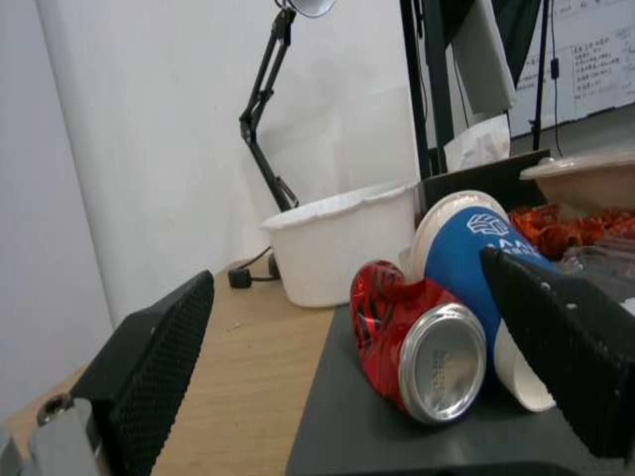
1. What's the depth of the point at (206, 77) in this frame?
approximately 78.9 centimeters
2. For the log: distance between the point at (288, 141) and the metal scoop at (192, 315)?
I can't spot any metal scoop.
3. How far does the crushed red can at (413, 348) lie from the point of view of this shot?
approximately 17.3 centimeters
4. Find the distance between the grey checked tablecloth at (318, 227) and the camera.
I'd need a view that shows the grey checked tablecloth, and this one doesn't.
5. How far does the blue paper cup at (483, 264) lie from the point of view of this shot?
approximately 11.4 centimeters
